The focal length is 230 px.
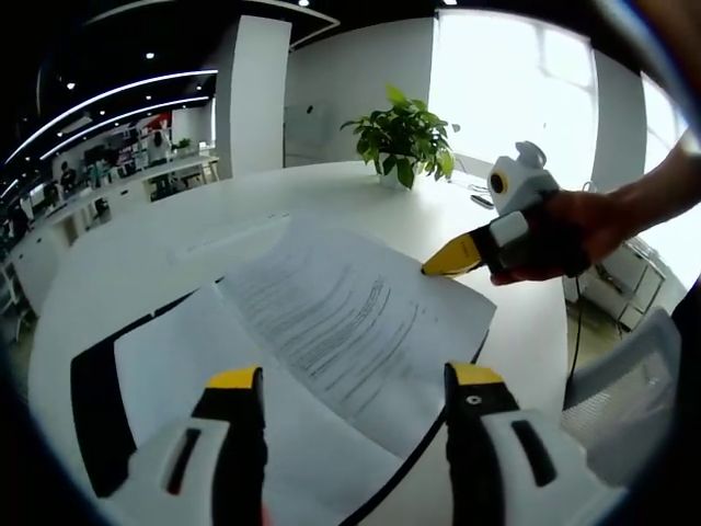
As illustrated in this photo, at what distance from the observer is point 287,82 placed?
2757 mm

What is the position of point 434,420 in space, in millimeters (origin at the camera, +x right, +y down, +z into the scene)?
(65, 127, 147)

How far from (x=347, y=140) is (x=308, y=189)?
236.3cm

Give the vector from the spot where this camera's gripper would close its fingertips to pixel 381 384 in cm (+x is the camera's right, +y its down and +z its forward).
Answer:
(2.1, 4.5, 6.2)

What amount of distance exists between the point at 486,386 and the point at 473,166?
7.800ft

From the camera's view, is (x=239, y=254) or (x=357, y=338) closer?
(x=357, y=338)

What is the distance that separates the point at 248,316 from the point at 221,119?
290.1 centimetres

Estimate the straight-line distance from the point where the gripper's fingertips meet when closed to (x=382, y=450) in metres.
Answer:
0.08

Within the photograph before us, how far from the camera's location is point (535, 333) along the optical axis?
234mm

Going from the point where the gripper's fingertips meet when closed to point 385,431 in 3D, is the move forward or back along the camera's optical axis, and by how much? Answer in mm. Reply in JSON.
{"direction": "forward", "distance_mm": 26}

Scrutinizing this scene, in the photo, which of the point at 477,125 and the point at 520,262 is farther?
the point at 477,125

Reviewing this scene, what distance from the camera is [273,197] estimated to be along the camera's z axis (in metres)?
0.62

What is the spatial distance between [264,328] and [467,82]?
2.61m

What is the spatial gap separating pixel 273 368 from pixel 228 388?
11.7 cm

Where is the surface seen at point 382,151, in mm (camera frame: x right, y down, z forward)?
(96, -366, 695)

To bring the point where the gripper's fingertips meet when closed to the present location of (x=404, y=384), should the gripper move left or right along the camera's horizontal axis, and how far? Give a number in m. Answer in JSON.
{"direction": "right", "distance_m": 0.041}

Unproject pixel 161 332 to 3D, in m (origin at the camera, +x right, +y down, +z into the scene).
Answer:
(-0.226, 0.082, 0.193)

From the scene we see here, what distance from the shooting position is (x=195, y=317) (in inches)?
8.69

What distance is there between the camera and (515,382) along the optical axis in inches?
6.94

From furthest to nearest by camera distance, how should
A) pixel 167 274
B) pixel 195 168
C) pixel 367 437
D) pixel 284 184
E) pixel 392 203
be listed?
pixel 195 168 → pixel 284 184 → pixel 392 203 → pixel 167 274 → pixel 367 437

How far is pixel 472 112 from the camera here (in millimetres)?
1696

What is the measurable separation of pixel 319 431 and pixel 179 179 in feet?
14.32

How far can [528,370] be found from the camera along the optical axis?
0.19 metres

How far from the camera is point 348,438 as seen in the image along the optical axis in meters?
0.14

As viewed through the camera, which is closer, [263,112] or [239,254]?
[239,254]

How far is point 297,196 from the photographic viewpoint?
631 mm

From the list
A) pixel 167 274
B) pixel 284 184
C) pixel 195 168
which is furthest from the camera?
pixel 195 168
